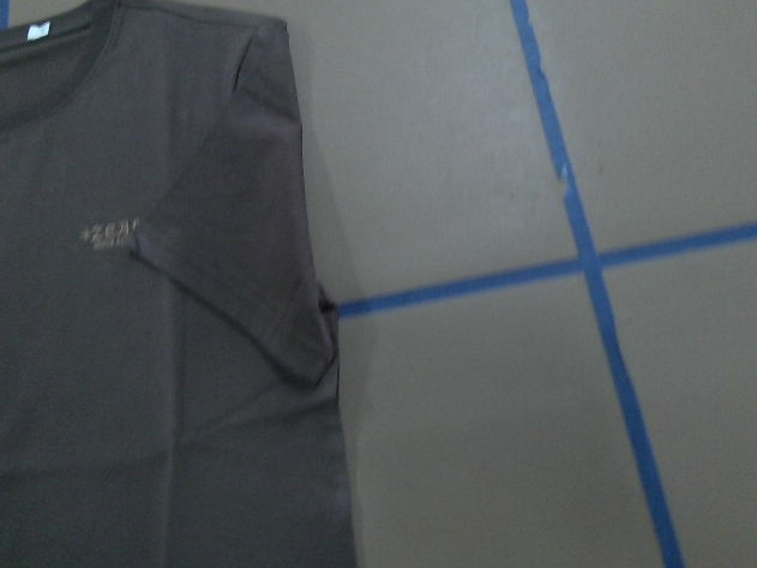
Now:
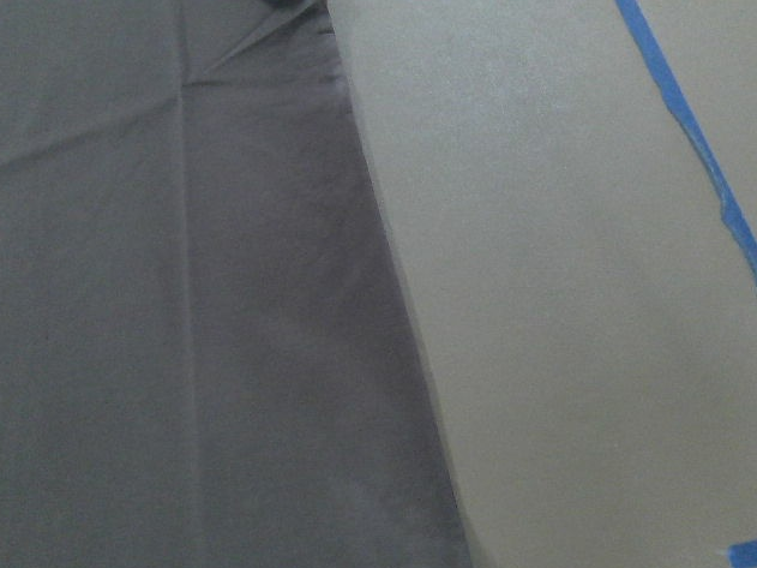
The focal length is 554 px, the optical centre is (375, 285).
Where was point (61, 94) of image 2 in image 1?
[45, 410]
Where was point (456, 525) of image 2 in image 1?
out of view
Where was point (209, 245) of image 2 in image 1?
out of view
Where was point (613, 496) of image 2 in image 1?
out of view
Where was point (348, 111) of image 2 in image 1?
[347, 528]
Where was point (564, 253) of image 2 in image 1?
out of view
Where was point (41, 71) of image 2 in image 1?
[26, 373]
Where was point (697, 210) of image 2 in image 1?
out of view
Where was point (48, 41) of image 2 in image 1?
[38, 337]
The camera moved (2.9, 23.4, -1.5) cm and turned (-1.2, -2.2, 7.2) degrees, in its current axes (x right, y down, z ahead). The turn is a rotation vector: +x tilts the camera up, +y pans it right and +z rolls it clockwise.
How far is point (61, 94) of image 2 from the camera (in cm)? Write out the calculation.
Match in image 1: (45, 410)
Lens distortion: small
Corrected for the turn = (45, 410) rotated by (1.2, 2.2, -7.2) degrees = (92, 433)
Disparity in y = 433 − 94 = 339 px
Pixels from centre = 433 − 285 = 148 px
Depth = (focal length × move down − pixels from centre × move ahead) / disparity = (554 × 23.4 − 148 × (-1.5)) / 339 = (12963.6 − (-222)) / 339 = 13185.6 / 339 = 38.9 cm
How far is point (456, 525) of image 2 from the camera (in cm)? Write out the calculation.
Match in image 1: out of view, so can't triangulate
Depth by eye ≈ 26.3 cm
